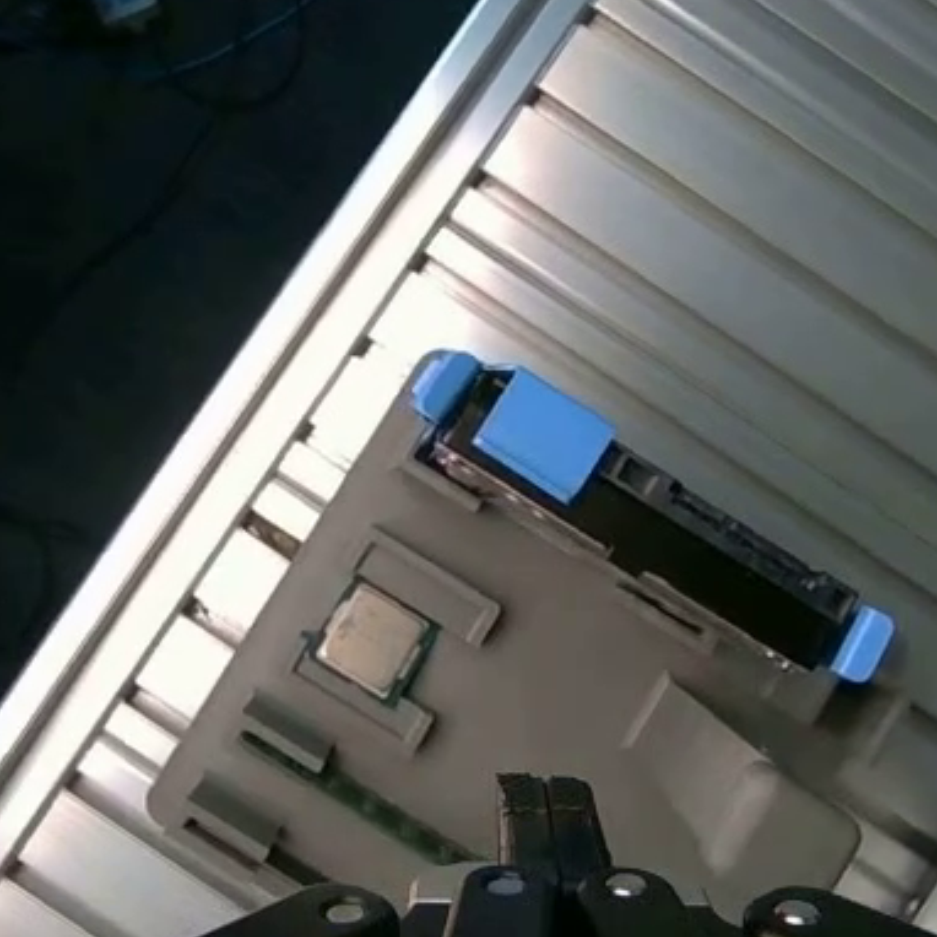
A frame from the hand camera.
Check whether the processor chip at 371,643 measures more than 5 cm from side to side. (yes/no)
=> No.
